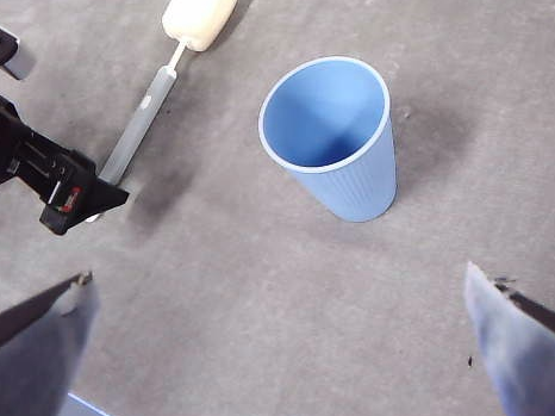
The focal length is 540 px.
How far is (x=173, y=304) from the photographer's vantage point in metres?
0.426

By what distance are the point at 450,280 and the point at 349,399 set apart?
0.336 feet

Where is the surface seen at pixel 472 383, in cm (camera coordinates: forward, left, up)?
(9.9, -3.5, -3.2)

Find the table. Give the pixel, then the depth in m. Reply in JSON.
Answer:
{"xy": [517, 43], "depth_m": 0.419}

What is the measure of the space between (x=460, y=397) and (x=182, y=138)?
0.425m

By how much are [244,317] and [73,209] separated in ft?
0.491

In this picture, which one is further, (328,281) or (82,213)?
(82,213)

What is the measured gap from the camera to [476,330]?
10.2 centimetres

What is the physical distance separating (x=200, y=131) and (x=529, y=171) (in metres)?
0.279

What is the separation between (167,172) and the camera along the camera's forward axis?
48.7 cm

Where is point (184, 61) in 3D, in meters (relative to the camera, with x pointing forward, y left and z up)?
(0.543, 0.095, 0.150)

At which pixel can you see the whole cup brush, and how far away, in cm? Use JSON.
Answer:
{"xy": [166, 78], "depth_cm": 52.1}

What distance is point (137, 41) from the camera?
579 millimetres

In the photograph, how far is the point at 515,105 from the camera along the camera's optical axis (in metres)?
0.398

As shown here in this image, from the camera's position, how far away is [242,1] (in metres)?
0.553

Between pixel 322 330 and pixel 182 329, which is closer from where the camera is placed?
pixel 322 330

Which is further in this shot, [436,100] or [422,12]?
[422,12]

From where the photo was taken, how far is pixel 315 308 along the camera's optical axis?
385 mm

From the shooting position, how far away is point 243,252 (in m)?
0.425
